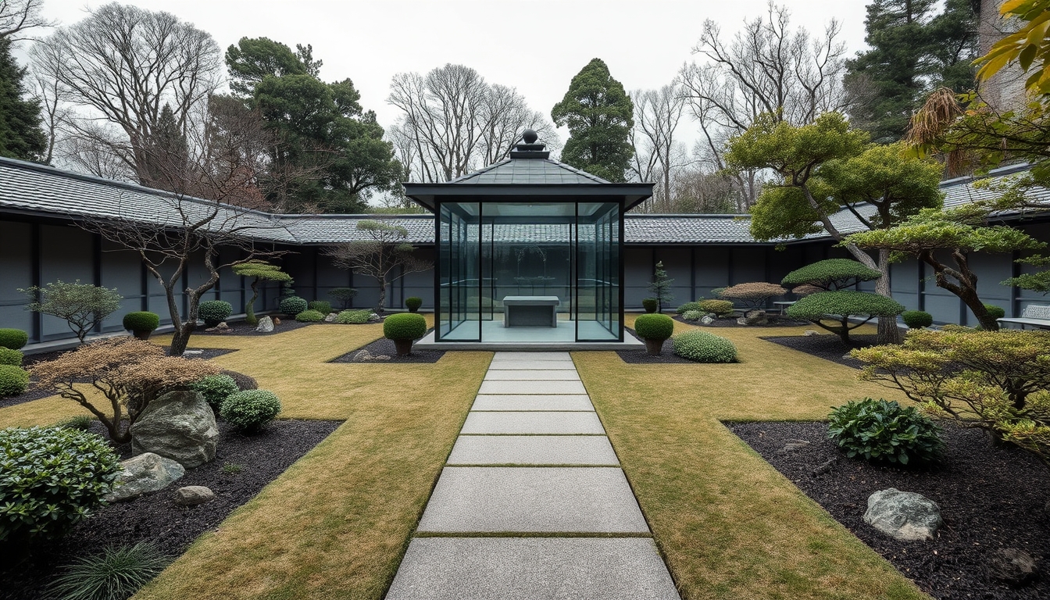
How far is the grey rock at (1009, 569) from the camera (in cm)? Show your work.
Edge pixels: (986, 566), (1037, 566)
Actual size ≈ 27.1 cm
Size in the image = 1037 - 986 = 51 px
Focal length ≈ 470 px
Depth = focal length × actual size / size in the image = 470 × 27.1 / 51 = 249.7 cm
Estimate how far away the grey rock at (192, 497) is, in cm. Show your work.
Edge pixels: (175, 498), (214, 493)
Actual size ≈ 28.1 cm
Size in the image = √((214 - 175)² + (498 - 493)²) = 39 px
Depth = focal length × actual size / size in the image = 470 × 28.1 / 39 = 338.6 cm
